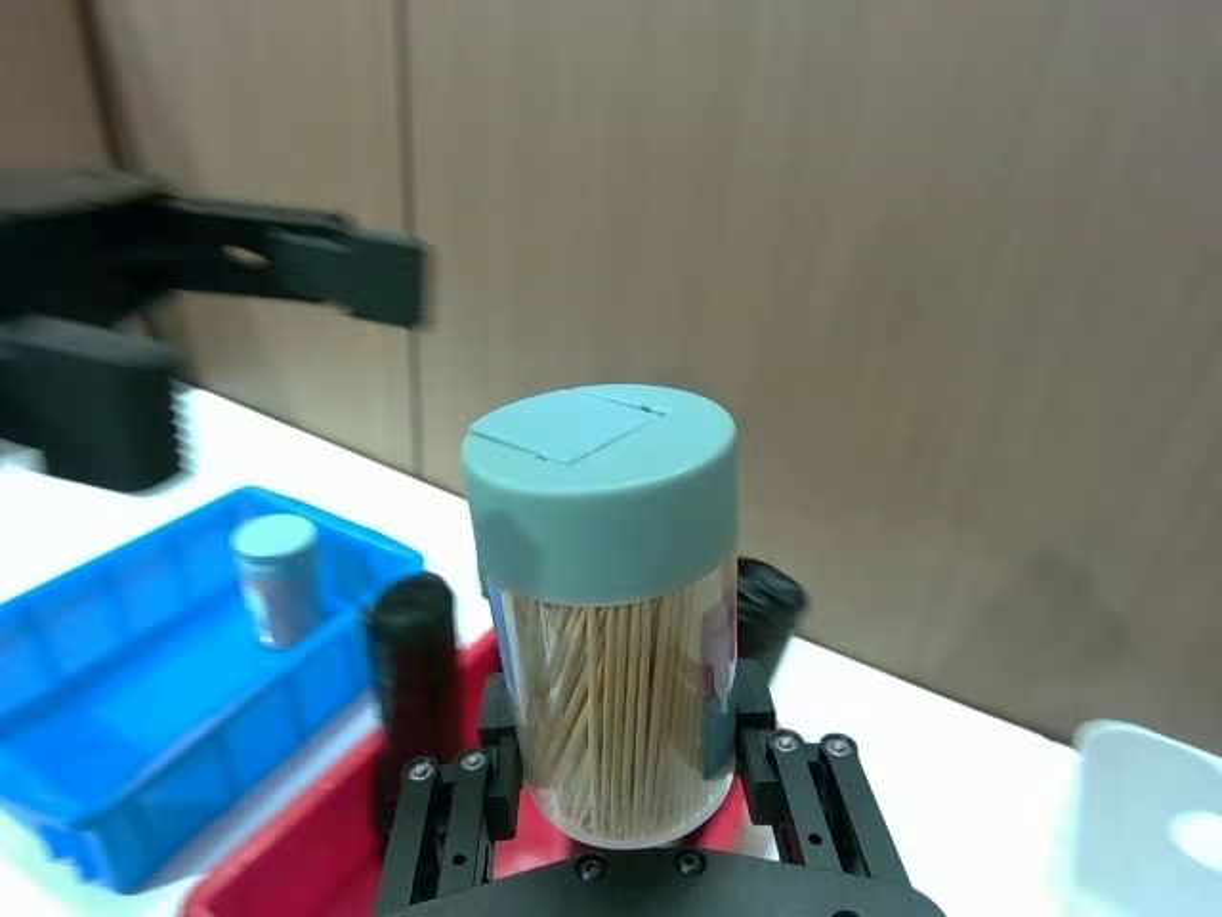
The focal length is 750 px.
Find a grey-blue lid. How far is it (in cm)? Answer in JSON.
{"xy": [600, 486], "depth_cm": 10.4}
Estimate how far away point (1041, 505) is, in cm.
45.9
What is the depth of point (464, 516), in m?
0.693
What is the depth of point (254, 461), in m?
0.743
